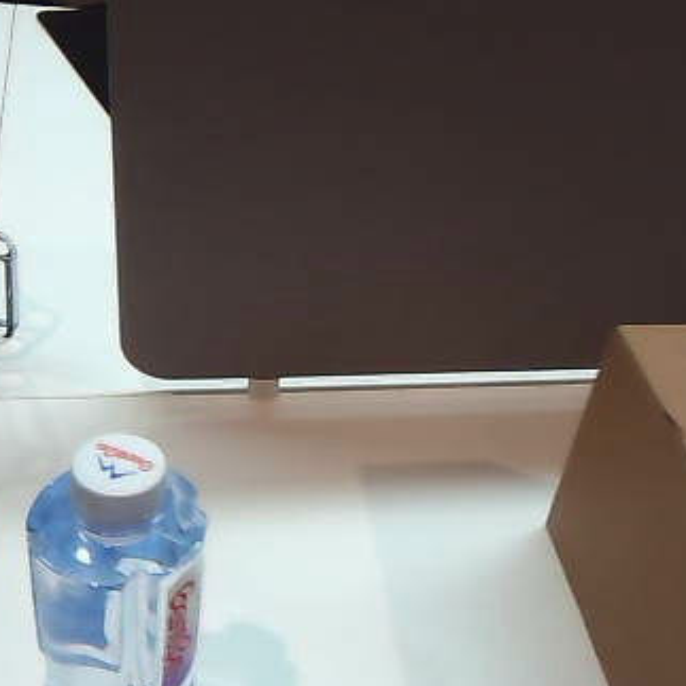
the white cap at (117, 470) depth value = 0.33 meters
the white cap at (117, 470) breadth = 0.03 meters
